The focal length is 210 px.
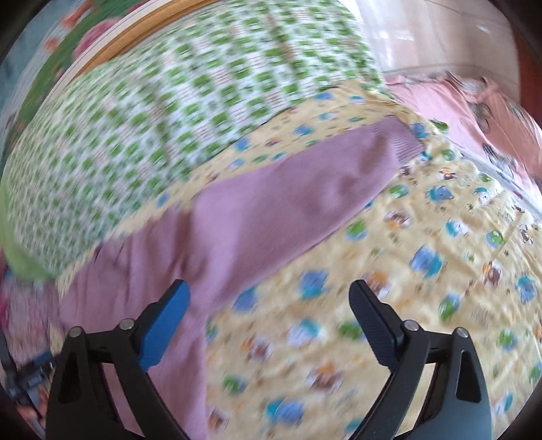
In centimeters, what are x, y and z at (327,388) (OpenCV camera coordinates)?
(4.9, 14.0, 13.1)

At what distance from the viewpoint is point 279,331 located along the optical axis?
18.3cm

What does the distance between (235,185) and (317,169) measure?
0.117 metres

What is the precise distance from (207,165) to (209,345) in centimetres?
32.6

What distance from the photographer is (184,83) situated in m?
0.318

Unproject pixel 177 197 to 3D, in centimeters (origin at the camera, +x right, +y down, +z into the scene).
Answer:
(-18.2, -5.3, 38.7)

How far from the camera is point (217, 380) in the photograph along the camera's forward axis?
0.546 feet

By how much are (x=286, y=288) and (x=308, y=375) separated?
93mm

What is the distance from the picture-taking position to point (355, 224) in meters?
0.219

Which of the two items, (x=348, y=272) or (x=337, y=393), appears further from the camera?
(x=348, y=272)

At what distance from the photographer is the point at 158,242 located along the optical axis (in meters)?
0.281

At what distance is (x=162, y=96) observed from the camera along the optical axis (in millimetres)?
317

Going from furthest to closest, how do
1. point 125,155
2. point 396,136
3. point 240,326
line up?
point 125,155, point 396,136, point 240,326

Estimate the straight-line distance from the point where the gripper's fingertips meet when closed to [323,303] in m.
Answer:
0.085

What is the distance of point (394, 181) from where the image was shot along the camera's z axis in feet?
0.748

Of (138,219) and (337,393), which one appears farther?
(138,219)

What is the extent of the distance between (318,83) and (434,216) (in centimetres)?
34.7

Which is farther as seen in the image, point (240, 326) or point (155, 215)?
point (155, 215)

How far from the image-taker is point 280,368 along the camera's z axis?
15.7 cm

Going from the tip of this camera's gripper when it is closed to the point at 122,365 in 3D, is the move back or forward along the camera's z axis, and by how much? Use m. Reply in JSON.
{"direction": "back", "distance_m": 0.086}

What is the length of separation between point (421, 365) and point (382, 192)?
222mm

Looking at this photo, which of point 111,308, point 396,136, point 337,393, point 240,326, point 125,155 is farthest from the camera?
point 125,155

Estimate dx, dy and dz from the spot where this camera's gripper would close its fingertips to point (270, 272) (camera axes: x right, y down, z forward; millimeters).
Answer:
(1, 18, 96)

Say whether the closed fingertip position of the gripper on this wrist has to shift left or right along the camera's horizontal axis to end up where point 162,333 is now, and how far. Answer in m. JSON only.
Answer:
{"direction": "left", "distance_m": 0.048}

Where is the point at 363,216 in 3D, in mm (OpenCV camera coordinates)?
(109, -9, 221)

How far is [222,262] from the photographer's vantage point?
23.3 cm

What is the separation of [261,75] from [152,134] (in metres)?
0.250
